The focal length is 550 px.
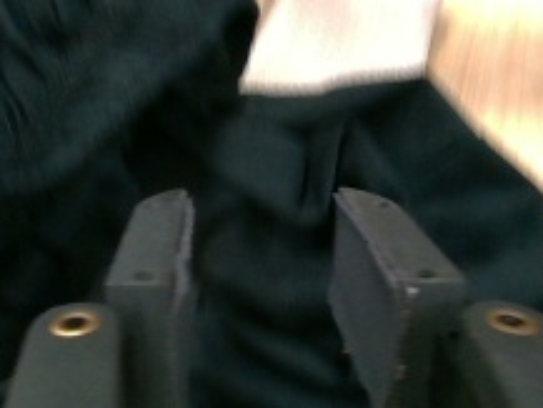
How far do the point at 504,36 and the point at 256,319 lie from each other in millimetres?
239

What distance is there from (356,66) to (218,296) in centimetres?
15.6

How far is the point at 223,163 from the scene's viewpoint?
6.42 inches

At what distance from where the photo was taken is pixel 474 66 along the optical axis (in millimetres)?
283

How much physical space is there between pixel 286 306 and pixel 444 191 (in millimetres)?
69

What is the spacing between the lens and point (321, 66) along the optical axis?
0.255m

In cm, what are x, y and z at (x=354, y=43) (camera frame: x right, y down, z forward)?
(3.9, -7.8, 26.9)

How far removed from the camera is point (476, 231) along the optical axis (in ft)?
0.557

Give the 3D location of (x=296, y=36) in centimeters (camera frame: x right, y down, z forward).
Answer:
(1.1, -8.1, 26.6)

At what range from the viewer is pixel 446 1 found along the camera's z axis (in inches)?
12.39

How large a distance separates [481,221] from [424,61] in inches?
5.08

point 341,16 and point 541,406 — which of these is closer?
point 541,406

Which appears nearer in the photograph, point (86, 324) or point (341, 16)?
point (86, 324)

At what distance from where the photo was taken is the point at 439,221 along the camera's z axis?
17.1 centimetres

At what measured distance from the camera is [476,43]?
0.965 ft

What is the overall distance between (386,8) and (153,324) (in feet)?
0.855

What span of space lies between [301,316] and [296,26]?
176 millimetres

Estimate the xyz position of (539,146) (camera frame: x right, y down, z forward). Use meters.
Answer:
(0.117, -0.025, 0.253)

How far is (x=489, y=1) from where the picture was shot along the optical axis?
0.322 metres

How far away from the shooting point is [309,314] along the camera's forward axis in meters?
0.137
